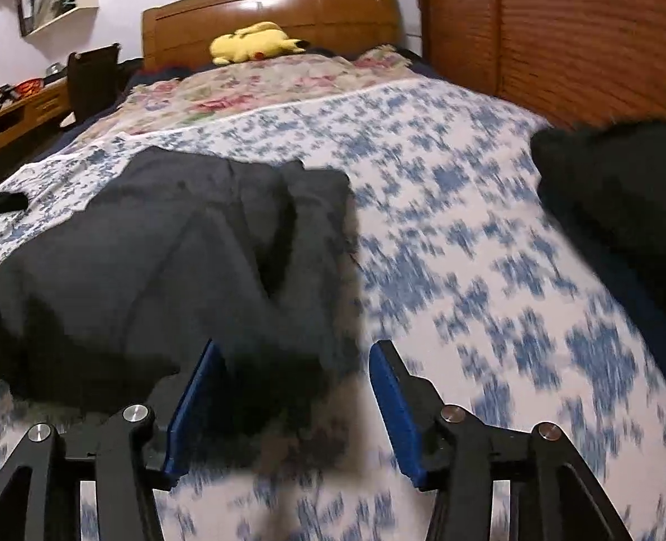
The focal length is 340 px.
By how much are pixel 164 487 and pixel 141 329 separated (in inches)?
2.93

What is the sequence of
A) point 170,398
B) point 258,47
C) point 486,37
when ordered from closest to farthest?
point 170,398, point 486,37, point 258,47

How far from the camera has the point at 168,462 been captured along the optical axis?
2.44 inches

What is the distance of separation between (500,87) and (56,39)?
2.536 m

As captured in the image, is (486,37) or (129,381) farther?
(486,37)

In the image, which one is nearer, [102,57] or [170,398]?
[170,398]

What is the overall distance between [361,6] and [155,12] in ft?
3.824

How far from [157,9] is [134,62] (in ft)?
1.163

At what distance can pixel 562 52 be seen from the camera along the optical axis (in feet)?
1.740

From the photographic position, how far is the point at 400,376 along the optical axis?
3.82 inches

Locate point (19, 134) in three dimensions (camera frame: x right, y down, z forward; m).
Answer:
(-1.517, -0.643, 1.061)

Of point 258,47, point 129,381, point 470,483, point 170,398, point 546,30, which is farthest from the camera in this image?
point 258,47

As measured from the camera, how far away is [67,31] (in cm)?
130.3

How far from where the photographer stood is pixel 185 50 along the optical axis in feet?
4.796

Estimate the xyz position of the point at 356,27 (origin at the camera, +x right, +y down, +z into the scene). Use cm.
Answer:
(15.9, -126.4, 148.4)

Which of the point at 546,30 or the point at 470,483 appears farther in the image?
the point at 546,30

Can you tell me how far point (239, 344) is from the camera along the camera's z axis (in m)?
0.121

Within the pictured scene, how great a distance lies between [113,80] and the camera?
127.1cm

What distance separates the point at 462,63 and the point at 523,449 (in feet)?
4.507

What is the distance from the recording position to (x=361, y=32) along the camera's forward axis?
4.914 feet

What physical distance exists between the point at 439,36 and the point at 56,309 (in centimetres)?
163.9

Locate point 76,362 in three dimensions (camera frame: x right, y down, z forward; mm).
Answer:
(-105, 41, 111)

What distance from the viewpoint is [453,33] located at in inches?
42.64
